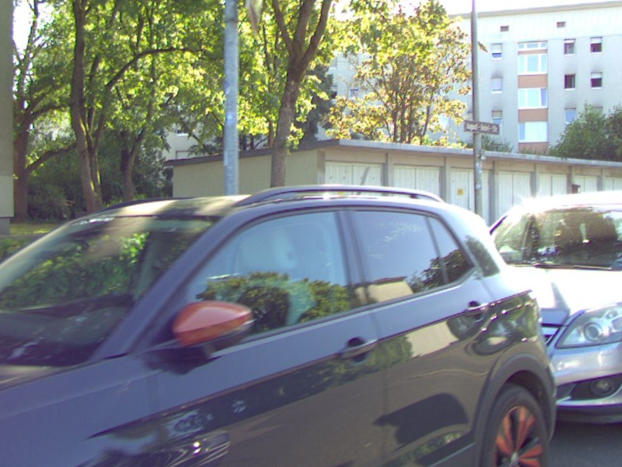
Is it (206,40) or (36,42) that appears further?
(36,42)

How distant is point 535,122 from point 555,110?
18.9ft

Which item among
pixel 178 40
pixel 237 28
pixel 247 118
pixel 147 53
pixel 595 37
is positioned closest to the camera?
pixel 237 28

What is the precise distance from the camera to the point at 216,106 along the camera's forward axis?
2403 centimetres

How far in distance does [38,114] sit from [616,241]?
1516 inches

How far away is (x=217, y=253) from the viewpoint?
3.37 m

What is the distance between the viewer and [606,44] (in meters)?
57.4

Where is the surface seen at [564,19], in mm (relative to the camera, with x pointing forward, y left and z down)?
(57969, -19765, -16458)

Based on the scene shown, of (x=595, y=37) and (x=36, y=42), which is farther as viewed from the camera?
(x=595, y=37)

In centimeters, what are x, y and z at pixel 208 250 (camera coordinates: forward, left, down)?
(326, 49, 8)

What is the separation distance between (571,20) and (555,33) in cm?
146

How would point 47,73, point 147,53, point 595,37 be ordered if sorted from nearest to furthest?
point 147,53
point 47,73
point 595,37

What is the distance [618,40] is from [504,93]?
8.86 metres

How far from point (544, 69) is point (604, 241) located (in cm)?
5471

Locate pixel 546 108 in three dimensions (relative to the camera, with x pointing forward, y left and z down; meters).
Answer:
(58.51, -18.38, -9.63)

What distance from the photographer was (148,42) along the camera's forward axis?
54.3 ft

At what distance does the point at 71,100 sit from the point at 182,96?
40.8 feet

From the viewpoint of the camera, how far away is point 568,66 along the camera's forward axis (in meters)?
58.0

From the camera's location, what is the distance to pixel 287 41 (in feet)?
38.2

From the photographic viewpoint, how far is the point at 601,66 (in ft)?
189

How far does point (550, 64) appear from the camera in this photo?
5831 centimetres

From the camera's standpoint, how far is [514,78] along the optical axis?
2308 inches

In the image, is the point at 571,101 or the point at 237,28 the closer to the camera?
the point at 237,28
